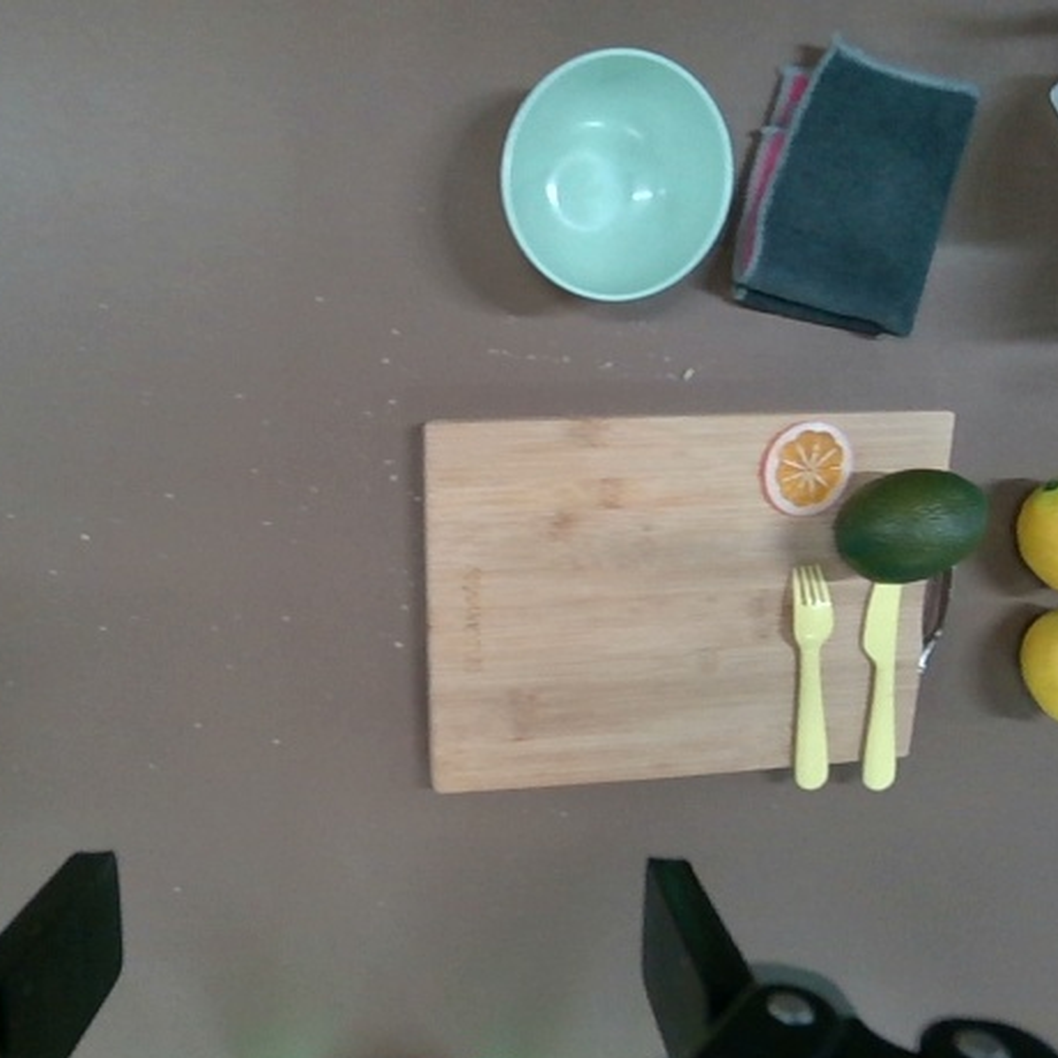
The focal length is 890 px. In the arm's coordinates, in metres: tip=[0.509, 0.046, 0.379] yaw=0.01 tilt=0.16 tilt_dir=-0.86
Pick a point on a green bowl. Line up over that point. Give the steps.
Green bowl: at (615, 166)
Spot straight below the gripper: (359, 508)
Error right in the picture ≈ 0.144 m
Error up in the picture ≈ 0.189 m
Picture right, in the arm's axes = (cos(yaw), sin(yaw)) = (cos(0.01), sin(0.01)) = (1.000, 0.010)
Picture up, in the arm's axes = (-sin(yaw), cos(yaw)) = (-0.010, 1.000)
Move = error right × picture right + error up × picture up = 0.144 × (1.000, 0.010) + 0.189 × (-0.010, 1.000) = (0.142, 0.190) m
Target = tip + move = (0.509, 0.046) + (0.142, 0.190) = (0.651, 0.236) m
Length of the move = √(0.142² + 0.190²) = 0.237 m
Lined up already (within 0.02 m)? 0.237 ≥ 0.02, so no
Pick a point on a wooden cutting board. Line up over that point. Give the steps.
Wooden cutting board: at (610, 553)
Spot straight below the gripper: (359, 508)
Error right in the picture ≈ 0.150 m
Error up in the picture ≈ -0.029 m
Picture right, in the arm's axes = (cos(yaw), sin(yaw)) = (cos(0.01), sin(0.01)) = (1.000, 0.010)
Picture up, in the arm's axes = (-sin(yaw), cos(yaw)) = (-0.010, 1.000)
Move = error right × picture right + error up × picture up = 0.150 × (1.000, 0.010) + (-0.029) × (-0.010, 1.000) = (0.150, -0.028) m
Target = tip + move = (0.509, 0.046) + (0.150, -0.028) = (0.659, 0.018) m
Length of the move = √(0.150² + (-0.028)²) = 0.153 m
Lined up already (within 0.02 m)? 0.153 ≥ 0.02, so no
